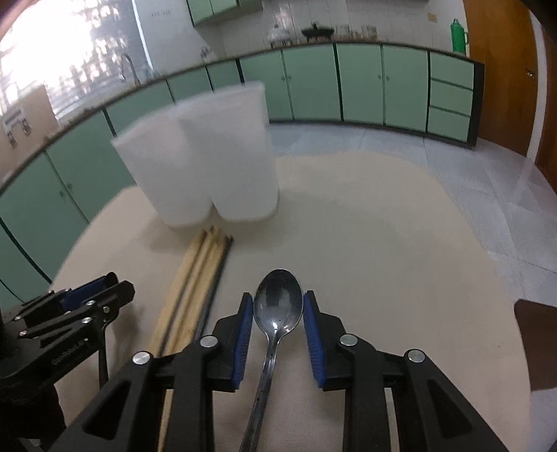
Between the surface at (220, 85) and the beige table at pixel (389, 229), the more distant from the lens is the surface at (220, 85).
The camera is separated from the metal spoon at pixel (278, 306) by 12.4 cm.
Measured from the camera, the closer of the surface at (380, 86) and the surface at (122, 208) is the surface at (122, 208).
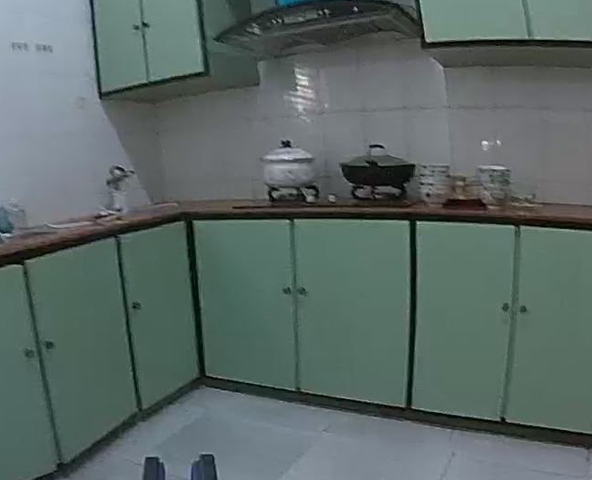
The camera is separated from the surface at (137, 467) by 170.1 cm.
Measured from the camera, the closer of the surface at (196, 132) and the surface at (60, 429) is the surface at (60, 429).
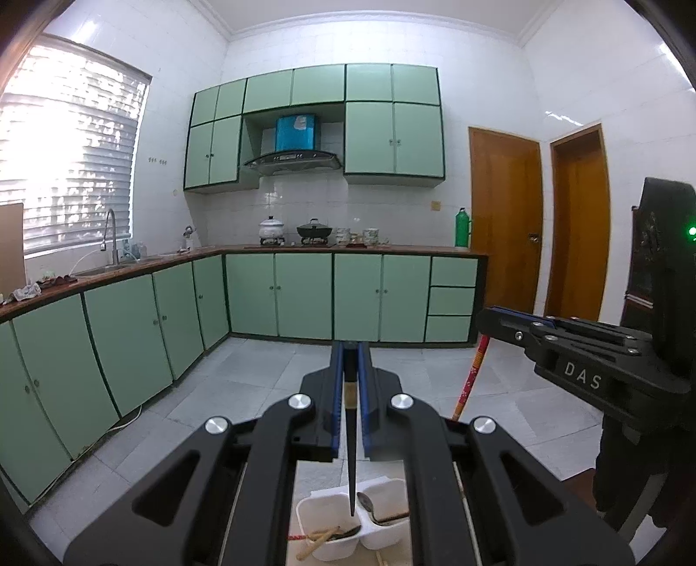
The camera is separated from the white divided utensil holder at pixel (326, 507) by 24.5 cm.
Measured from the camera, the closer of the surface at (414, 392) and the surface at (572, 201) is the surface at (414, 392).
